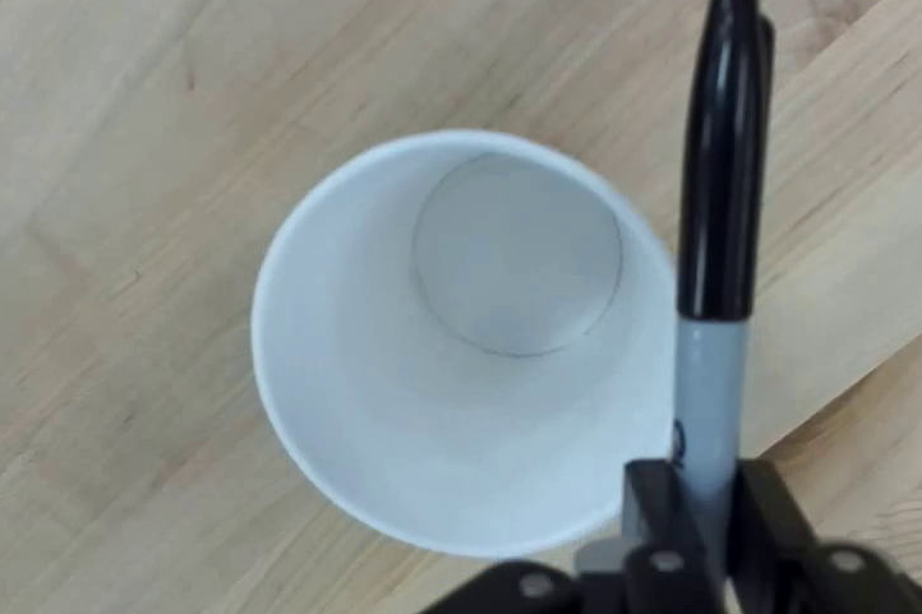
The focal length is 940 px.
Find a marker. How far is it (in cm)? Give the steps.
Pixel: (725, 135)
Opposite edges: (679, 278), (754, 283)
Size in the image = √((754 − 679)² + (283 − 278)²) = 75 px
Actual size ≈ 1.2 cm
Depth = focal length × actual size / size in the image = 940 × 1.2 / 75 = 15.0 cm
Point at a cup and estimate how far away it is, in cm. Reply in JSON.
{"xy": [464, 317], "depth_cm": 29.5}
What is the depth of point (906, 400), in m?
0.29
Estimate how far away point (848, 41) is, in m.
0.26
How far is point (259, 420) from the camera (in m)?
0.31
